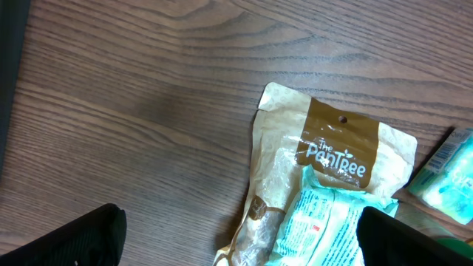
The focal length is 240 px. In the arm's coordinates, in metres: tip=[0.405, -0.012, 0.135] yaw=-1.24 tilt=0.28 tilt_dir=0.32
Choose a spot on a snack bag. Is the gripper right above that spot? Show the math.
Snack bag: pixel (358, 152)
Going straight down, the gripper lands at: (236, 143)
Gap right in the picture ≈ 0.108 m
Gap up in the picture ≈ -0.002 m
Picture right, in the arm's axes = (cos(yaw), sin(yaw)) = (cos(-1.24), sin(-1.24)) = (0.325, -0.946)
Picture up, in the arm's axes = (-sin(yaw), cos(yaw)) = (0.946, 0.325)
Move = gap right × picture right + gap up × picture up = 0.108 × (0.325, -0.946) + (-0.002) × (0.946, 0.325) = (0.033, -0.103) m
Goal = tip + move = (0.405, -0.012) + (0.033, -0.103) = (0.438, -0.115) m
Length of the move = √(0.033² + (-0.103)²) = 0.108 m
Lined up (within 0.02 m)? 0.108 ≥ 0.02, so no
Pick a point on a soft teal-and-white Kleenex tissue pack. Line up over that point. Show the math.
Soft teal-and-white Kleenex tissue pack: pixel (440, 185)
Going straight down, the gripper lands at: (236, 143)
Gap right in the picture ≈ 0.183 m
Gap up in the picture ≈ -0.031 m
Picture right, in the arm's axes = (cos(yaw), sin(yaw)) = (cos(-1.24), sin(-1.24)) = (0.325, -0.946)
Picture up, in the arm's axes = (-sin(yaw), cos(yaw)) = (0.946, 0.325)
Move = gap right × picture right + gap up × picture up = 0.183 × (0.325, -0.946) + (-0.031) × (0.946, 0.325) = (0.030, -0.183) m
Goal = tip + move = (0.405, -0.012) + (0.030, -0.183) = (0.435, -0.195) m
Length of the move = √(0.030² + (-0.183)²) = 0.185 m
Lined up before moving (within 0.02 m)? 0.185 ≥ 0.02, so no
